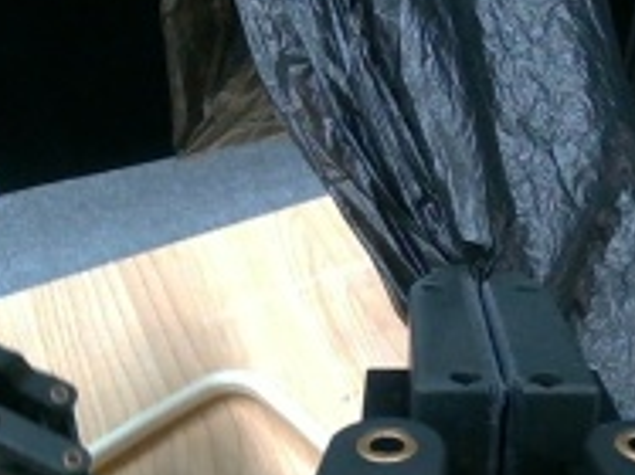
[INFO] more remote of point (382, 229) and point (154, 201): Point (154, 201).
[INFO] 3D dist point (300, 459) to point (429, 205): 0.27 m.
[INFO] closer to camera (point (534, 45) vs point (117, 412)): Point (534, 45).
